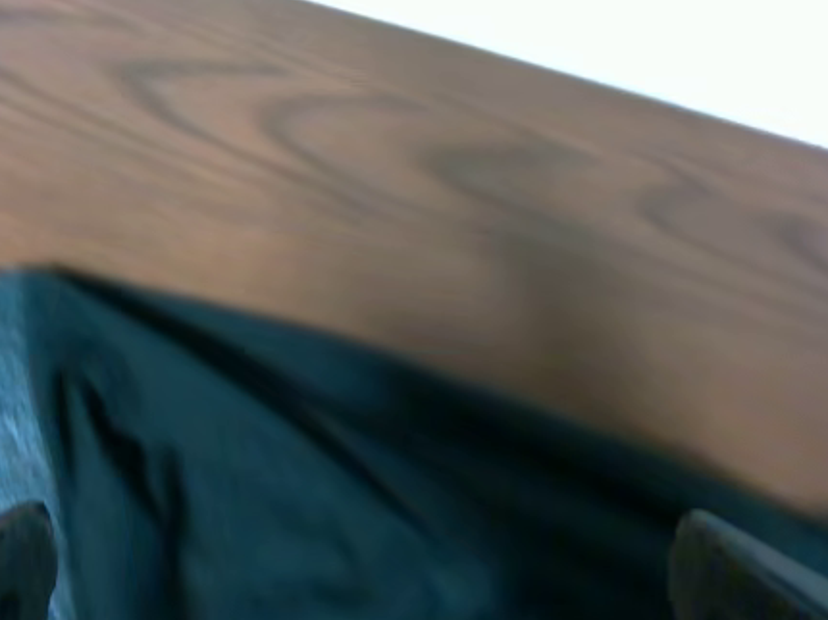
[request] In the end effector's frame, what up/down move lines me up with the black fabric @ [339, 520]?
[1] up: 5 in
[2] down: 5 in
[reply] 2
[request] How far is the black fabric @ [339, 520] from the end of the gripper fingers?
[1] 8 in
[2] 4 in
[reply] 1
